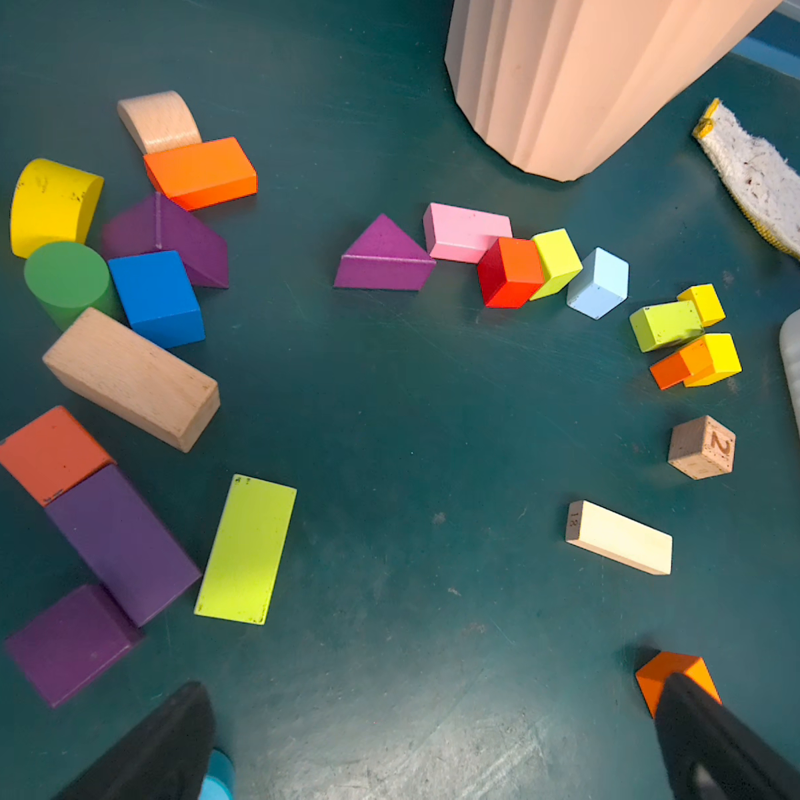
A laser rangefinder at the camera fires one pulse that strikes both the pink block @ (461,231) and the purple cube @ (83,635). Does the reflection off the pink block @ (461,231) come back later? yes
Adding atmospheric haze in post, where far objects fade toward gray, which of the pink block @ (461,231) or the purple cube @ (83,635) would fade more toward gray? the pink block
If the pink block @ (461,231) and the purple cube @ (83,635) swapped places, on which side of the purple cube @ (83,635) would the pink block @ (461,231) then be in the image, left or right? left
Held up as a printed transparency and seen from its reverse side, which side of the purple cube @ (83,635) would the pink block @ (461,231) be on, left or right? left
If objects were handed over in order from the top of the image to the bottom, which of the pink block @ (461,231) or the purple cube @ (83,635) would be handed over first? the pink block
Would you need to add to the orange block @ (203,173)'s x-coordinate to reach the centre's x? yes
